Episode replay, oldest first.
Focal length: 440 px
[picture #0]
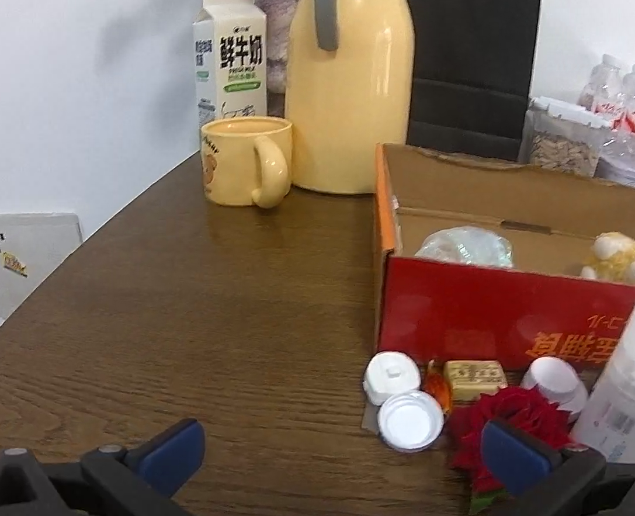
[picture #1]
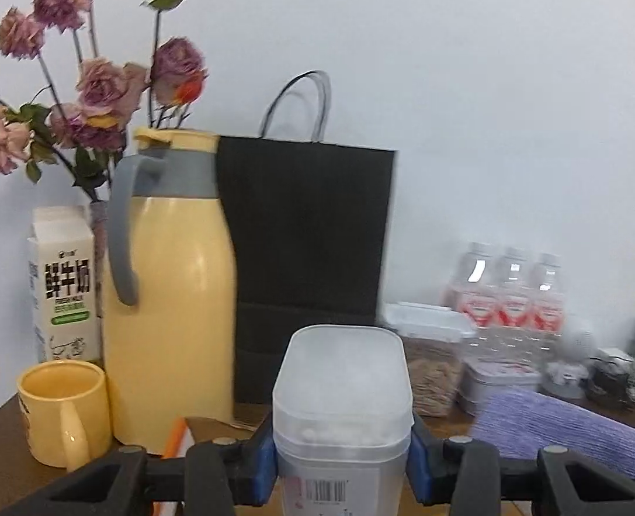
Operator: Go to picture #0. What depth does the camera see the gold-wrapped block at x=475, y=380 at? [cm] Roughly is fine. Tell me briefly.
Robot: 21 centimeters, roughly.
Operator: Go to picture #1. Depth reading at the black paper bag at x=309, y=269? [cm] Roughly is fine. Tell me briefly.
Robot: It's 52 centimeters away.
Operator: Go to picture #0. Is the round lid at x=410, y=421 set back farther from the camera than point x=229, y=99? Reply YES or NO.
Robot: NO
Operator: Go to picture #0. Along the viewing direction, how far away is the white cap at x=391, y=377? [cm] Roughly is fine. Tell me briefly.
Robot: I'd estimate 21 centimeters.
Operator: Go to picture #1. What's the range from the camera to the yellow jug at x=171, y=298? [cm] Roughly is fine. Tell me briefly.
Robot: Somewhere near 37 centimeters.
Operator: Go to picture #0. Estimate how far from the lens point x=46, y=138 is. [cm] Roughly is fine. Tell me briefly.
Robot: It's roughly 77 centimeters from the lens.
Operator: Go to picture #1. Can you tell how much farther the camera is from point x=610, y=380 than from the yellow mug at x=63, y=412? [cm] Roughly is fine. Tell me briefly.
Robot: Estimated 29 centimeters.
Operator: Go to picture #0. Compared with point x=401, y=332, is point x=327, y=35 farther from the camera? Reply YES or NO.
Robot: YES
